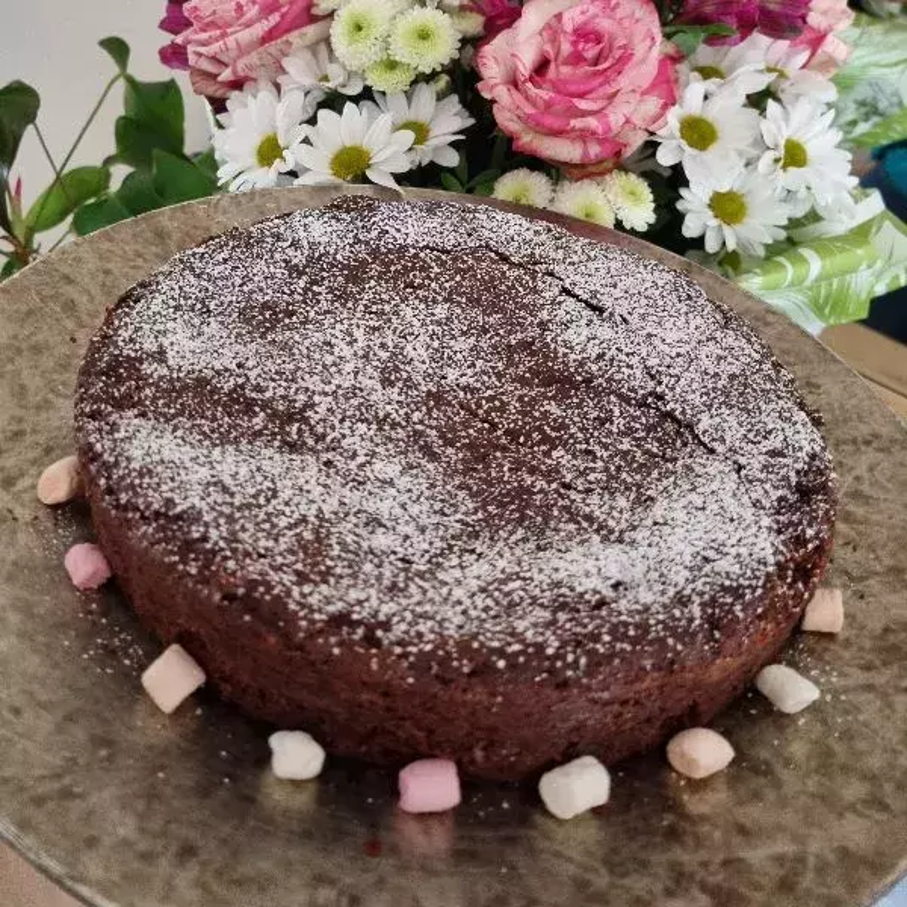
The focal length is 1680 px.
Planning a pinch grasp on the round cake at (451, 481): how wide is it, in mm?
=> Maybe 210 millimeters.
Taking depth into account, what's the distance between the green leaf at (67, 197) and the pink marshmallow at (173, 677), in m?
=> Close to 0.277 meters.
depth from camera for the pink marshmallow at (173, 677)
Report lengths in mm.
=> 439 millimeters or so.
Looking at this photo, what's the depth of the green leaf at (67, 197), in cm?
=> Roughly 65.3 centimeters.
